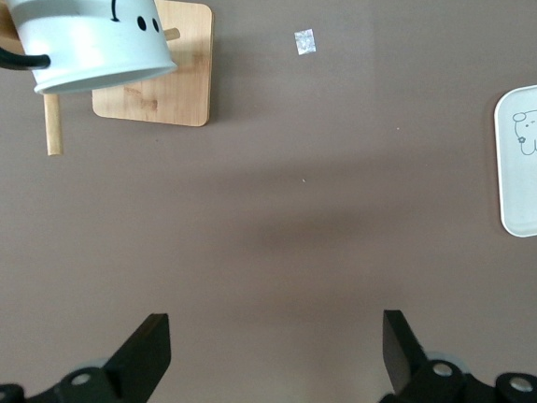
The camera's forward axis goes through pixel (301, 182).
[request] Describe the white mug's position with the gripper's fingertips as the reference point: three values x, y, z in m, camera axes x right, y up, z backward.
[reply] (-0.118, 0.157, -0.051)
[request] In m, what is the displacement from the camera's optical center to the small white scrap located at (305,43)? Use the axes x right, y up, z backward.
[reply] (0.005, 0.188, -0.488)
